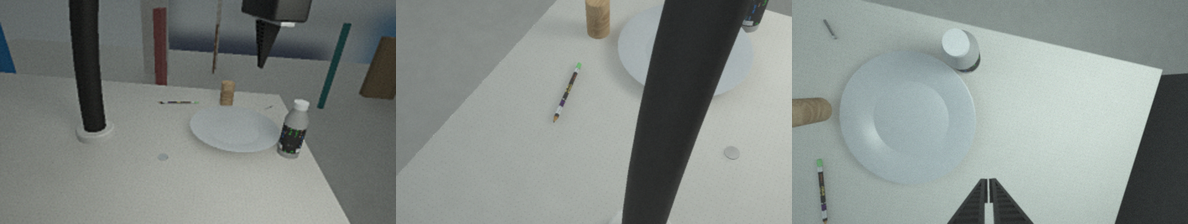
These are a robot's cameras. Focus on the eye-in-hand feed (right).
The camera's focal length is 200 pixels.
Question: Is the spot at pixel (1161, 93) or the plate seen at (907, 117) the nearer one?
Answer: plate seen at (907, 117)

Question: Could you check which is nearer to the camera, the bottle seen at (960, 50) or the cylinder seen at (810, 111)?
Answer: bottle

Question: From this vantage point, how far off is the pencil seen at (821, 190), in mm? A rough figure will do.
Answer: 372

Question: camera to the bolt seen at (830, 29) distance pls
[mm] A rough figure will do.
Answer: 338

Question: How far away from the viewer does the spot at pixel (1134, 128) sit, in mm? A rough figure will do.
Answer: 380

